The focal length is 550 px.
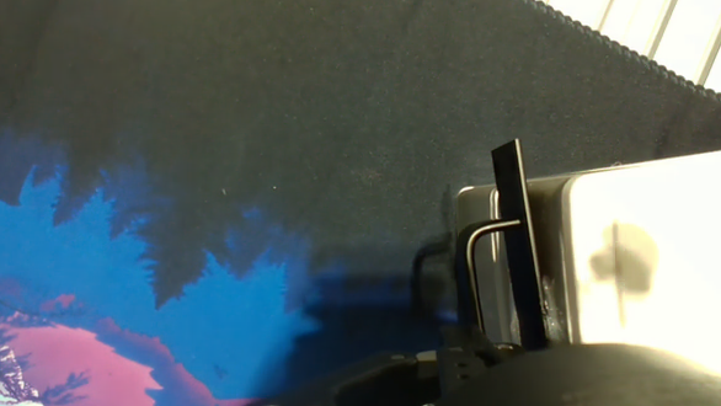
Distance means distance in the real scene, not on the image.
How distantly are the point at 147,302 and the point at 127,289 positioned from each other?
1.6 cm

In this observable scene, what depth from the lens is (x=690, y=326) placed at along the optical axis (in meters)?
0.215

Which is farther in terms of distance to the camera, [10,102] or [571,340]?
[10,102]

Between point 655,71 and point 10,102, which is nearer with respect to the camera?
point 10,102

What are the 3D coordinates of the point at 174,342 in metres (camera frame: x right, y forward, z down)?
(-0.131, 0.393, 0.098)

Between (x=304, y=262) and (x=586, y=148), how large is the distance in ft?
0.731

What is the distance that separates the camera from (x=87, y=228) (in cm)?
38.9

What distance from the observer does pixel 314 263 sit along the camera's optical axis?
39.9 centimetres

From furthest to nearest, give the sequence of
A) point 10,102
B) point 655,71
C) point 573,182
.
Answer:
point 655,71 → point 10,102 → point 573,182

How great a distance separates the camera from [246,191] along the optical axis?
0.396 metres

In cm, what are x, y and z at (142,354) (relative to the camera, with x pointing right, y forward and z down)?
(-15.3, 39.1, 10.6)

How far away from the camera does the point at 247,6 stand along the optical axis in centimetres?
39.5

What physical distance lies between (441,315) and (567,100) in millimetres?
183

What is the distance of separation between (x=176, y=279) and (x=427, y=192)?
18.9 centimetres

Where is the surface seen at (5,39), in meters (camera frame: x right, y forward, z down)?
(-0.243, 0.385, -0.111)

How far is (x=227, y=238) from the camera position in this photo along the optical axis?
15.56 inches

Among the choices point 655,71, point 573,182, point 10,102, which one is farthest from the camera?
point 655,71

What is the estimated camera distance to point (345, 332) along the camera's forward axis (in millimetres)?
400

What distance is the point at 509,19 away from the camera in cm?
40.5

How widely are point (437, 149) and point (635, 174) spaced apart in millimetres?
199

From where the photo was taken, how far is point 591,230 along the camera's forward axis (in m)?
0.211

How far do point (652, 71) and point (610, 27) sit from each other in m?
0.045

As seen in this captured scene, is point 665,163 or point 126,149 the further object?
point 126,149
